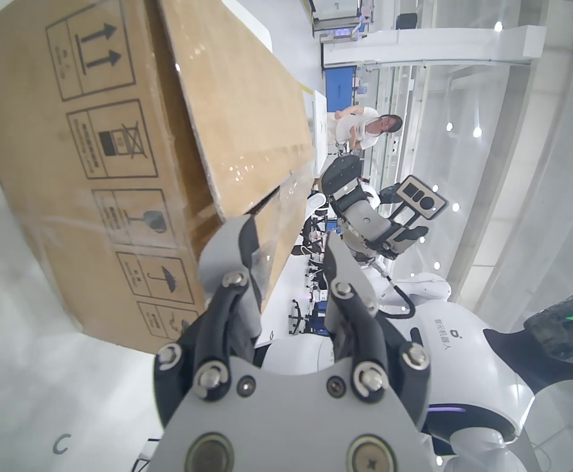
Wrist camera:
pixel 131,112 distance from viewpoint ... 0.089 m
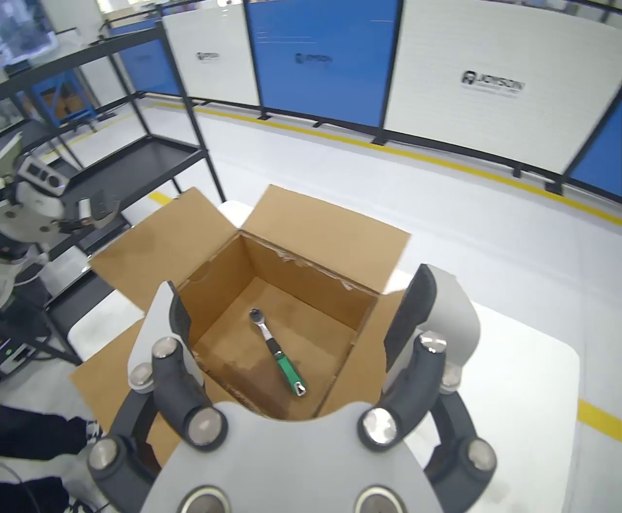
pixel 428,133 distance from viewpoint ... 1.949 m
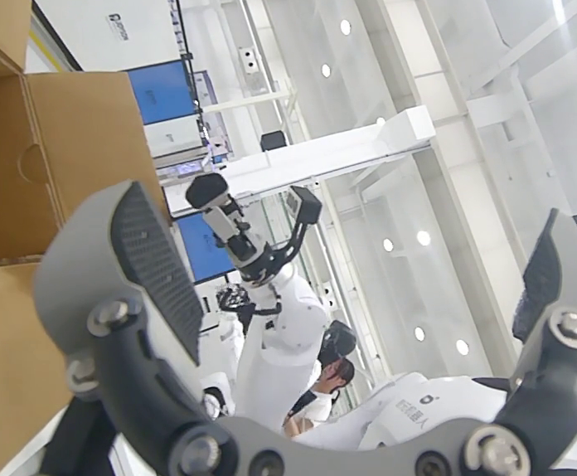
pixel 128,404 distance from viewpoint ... 0.078 m
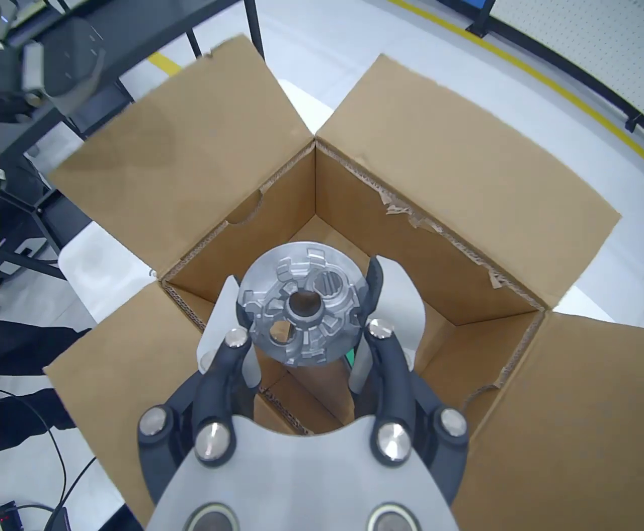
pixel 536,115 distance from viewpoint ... 1.279 m
